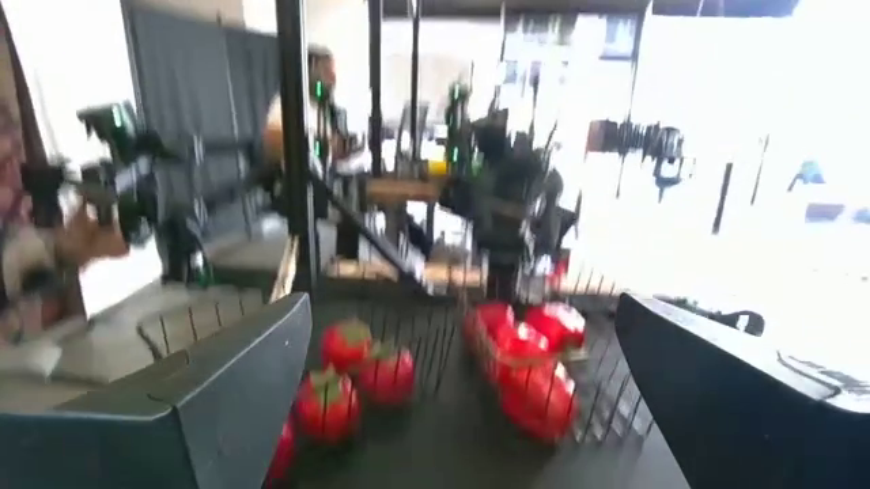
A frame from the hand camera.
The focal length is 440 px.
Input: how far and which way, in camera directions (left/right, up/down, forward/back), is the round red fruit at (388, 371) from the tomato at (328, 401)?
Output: 54 mm right, 13 mm up, 57 mm forward
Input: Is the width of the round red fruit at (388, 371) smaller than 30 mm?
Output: no
